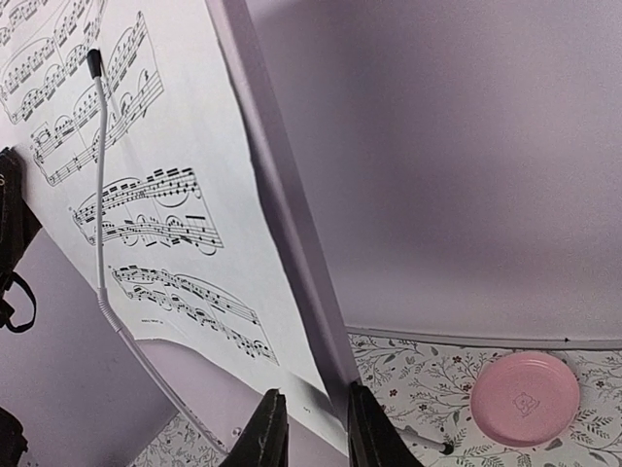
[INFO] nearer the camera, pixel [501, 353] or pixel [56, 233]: Pixel [56, 233].
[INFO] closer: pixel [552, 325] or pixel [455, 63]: Pixel [455, 63].
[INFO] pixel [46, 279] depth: 58.0 cm.
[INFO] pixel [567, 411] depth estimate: 37.4 cm.
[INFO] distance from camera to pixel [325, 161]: 62.5 cm.
